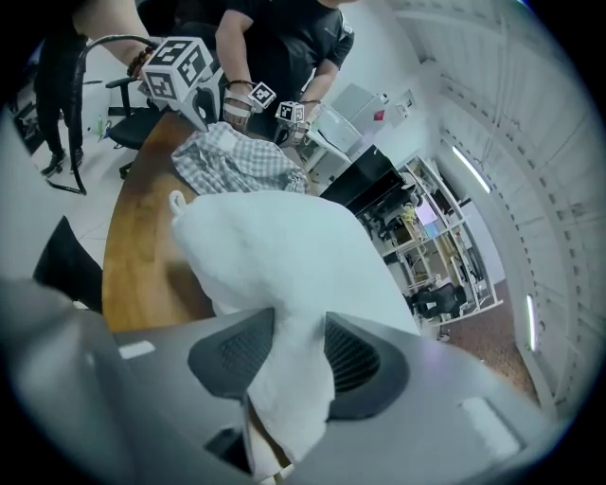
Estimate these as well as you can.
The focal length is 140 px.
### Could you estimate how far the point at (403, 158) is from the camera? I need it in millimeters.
2647 millimeters

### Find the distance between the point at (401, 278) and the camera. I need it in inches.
102.7 inches

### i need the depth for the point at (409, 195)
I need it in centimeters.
168.6 centimeters

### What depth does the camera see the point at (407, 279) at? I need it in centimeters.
279.0 centimeters

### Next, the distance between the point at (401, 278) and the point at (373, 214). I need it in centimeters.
160.5 centimeters

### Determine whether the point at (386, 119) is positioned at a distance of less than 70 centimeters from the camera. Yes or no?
No

